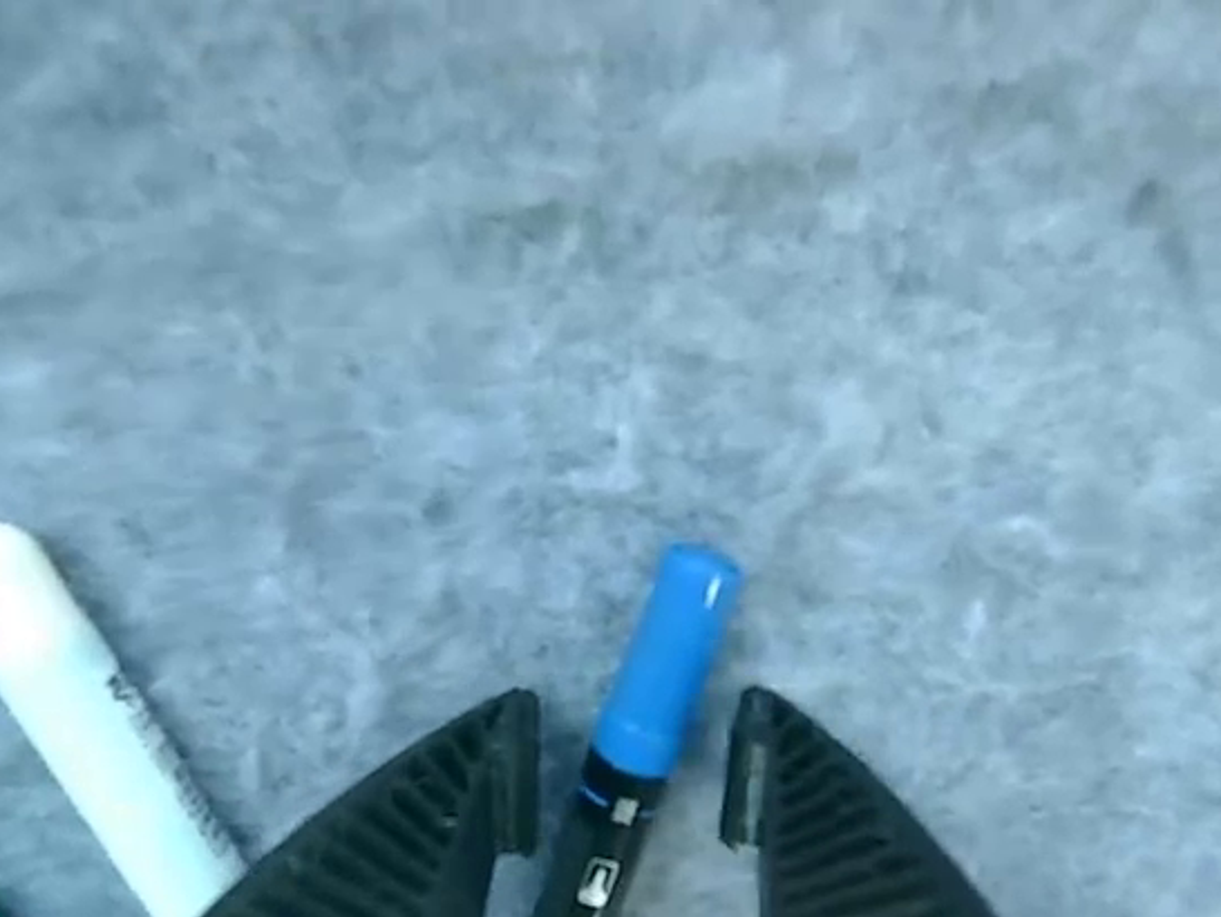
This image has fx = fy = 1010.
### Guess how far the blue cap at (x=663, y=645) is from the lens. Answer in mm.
About 112 mm

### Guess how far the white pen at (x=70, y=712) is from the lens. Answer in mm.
About 116 mm

